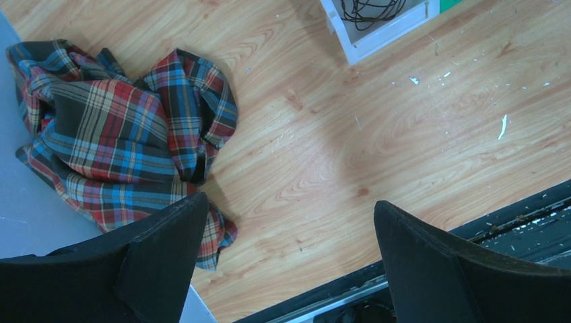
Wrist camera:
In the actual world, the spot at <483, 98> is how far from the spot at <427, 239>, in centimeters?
38.7

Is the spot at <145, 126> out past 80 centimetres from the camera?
no

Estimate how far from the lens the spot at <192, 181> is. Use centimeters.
44.0

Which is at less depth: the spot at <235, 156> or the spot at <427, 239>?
spot at <427, 239>

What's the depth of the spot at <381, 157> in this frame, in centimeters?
42.5

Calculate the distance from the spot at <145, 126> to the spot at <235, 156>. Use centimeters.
13.9

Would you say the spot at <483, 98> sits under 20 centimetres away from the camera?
no

